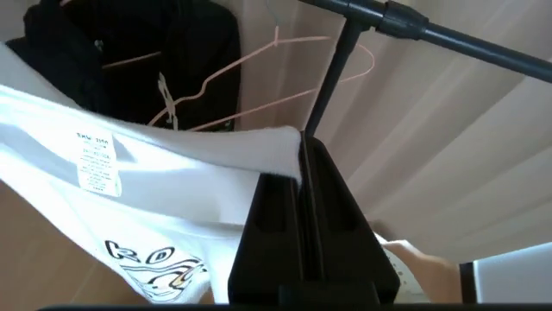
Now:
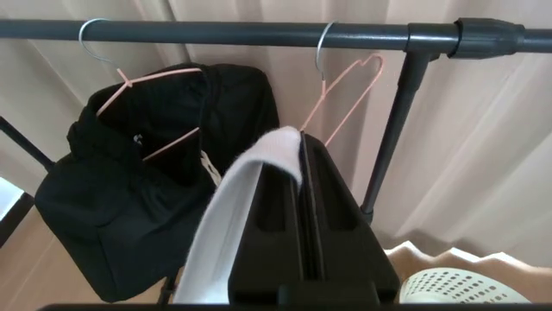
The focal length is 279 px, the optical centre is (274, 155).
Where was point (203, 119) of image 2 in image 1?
[168, 45]
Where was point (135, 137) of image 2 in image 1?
[96, 42]
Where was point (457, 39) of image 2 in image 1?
[382, 15]
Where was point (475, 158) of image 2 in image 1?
[401, 147]
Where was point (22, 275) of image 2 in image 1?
out of view
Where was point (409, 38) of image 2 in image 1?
[348, 5]
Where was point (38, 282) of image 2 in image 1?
out of view
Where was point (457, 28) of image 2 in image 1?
[385, 6]
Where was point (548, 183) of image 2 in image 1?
[449, 181]
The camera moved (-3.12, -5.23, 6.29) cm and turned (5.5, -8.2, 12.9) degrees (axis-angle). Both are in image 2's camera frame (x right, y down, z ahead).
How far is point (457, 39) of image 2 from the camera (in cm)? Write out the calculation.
Match in image 1: (382, 15)
Lens distortion: small
With the camera's turn undone = (382, 15) rotated by (-5.5, 8.2, -12.9) degrees = (392, 15)
Shift in x = 392 - 457 = -65 px
Pixels from centre = 392 - 274 = 118 px
Depth = (focal length · move right - pixels from centre · move ahead) / shift = (279 · (-3.12) - 118 · 6.29) / (-65) = (-870.48 - 742.22) / (-65) = -1612.7 / (-65) = 24.8 cm
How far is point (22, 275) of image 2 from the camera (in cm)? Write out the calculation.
Match in image 1: out of view, so can't triangulate
Depth by eye ≈ 139.3 cm
